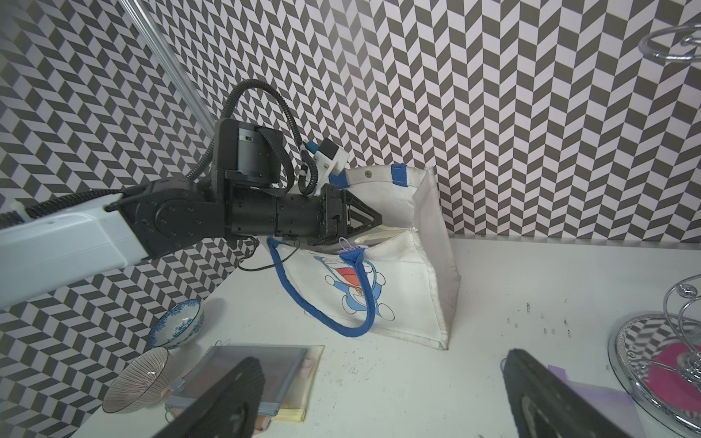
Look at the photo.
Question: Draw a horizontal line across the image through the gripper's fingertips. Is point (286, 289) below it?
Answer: No.

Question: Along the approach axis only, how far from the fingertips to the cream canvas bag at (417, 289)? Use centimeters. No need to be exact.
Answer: It's 21 cm.

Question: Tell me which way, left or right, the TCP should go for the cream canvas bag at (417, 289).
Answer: right

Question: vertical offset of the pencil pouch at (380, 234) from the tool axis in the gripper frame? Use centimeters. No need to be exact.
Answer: Move 6 cm down.

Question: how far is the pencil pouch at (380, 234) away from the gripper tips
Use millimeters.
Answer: About 230 mm.

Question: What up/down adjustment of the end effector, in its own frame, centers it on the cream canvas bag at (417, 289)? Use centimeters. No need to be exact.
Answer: It's 14 cm down.

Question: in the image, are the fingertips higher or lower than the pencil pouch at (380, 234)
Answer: The fingertips are lower in the image.

